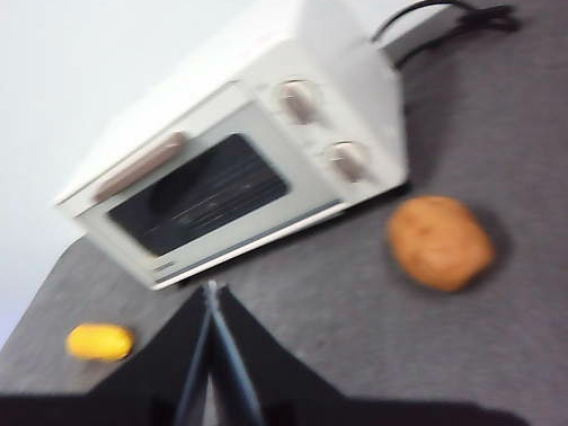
side-to-side offset of the potato located at x=441, y=242 from fingertips
(Unit: centimetres) Number only. Use signs: + is right.

+16.1

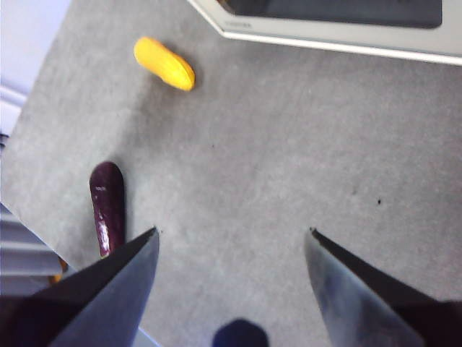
side-to-side offset of the cream-white oven located at x=324, y=32 from fingertips
(Unit: centimetres) Number only. Use signs: + is right.

+8.9

